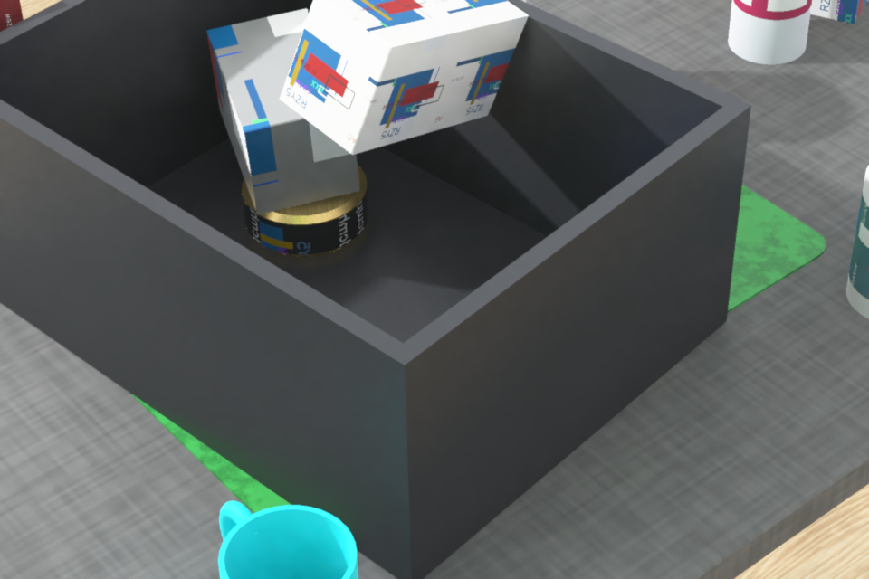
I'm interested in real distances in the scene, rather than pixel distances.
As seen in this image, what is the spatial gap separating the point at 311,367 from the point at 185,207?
0.341 m

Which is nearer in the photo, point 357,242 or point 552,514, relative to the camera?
point 552,514

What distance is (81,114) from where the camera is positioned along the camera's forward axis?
1.263 m

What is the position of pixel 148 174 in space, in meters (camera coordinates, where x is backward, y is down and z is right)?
(-1.340, -0.081, -0.201)

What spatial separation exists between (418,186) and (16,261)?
0.292 metres

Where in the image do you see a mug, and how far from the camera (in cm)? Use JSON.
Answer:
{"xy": [284, 544], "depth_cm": 102.3}

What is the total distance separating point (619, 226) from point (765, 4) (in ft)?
1.411

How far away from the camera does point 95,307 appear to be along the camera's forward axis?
1.162 meters

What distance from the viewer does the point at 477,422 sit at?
1038mm

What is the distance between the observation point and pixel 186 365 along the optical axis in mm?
1118

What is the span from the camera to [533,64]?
1218 mm

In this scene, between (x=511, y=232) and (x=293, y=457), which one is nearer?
(x=293, y=457)

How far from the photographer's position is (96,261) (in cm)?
113.0

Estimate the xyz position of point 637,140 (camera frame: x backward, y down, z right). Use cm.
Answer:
(-118.6, -9.3, 12.7)

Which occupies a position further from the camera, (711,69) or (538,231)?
(711,69)

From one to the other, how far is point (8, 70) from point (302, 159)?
7.67 inches

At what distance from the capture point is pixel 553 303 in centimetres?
104.4

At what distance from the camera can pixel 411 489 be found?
3.331ft
